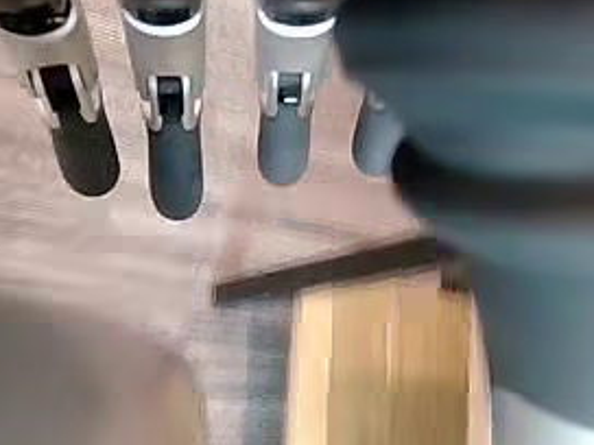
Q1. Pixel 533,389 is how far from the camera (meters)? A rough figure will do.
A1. Maybe 0.07m.

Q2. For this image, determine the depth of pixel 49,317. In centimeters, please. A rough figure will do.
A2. I'd estimate 46cm.

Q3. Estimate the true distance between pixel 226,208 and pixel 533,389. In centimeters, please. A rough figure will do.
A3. About 51cm apart.

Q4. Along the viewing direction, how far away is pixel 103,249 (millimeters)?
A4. 494mm or so.

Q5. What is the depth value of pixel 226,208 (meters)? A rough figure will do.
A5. Around 0.57m.

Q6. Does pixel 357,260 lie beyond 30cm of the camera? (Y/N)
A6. Y.

